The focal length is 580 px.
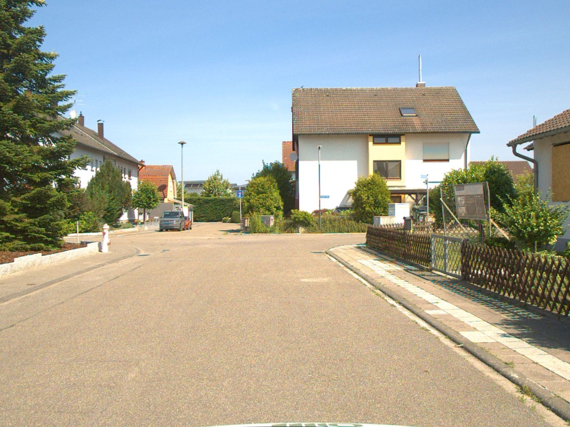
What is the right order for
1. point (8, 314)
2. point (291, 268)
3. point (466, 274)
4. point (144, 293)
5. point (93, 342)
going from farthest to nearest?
point (291, 268), point (466, 274), point (144, 293), point (8, 314), point (93, 342)

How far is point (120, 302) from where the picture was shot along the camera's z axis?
9.30m

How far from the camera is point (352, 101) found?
45942 millimetres

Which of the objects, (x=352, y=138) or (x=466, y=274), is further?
(x=352, y=138)

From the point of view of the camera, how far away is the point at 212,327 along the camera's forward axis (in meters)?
7.14

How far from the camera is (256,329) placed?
713 centimetres

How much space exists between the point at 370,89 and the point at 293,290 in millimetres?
39262

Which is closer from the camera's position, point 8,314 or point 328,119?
point 8,314

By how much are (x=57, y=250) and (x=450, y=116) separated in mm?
33387

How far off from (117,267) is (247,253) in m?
5.32

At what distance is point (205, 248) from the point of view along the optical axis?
22.3 metres

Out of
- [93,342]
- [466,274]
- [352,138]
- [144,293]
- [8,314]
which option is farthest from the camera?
[352,138]

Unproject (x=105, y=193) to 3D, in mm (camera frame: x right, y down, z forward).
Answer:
(-12946, -1395, 41467)

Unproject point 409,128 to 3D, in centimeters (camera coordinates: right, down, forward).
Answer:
(918, -597, 4230)

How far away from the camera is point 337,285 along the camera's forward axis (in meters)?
11.4

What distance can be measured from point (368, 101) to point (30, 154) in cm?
3256

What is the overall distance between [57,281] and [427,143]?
1368 inches

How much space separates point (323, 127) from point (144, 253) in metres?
24.8

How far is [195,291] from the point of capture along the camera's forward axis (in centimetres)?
1050

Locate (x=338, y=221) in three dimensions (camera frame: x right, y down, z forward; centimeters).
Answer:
(332, 47, 3587)

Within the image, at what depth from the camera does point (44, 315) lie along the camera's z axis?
8218 mm

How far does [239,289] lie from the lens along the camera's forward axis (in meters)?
10.7
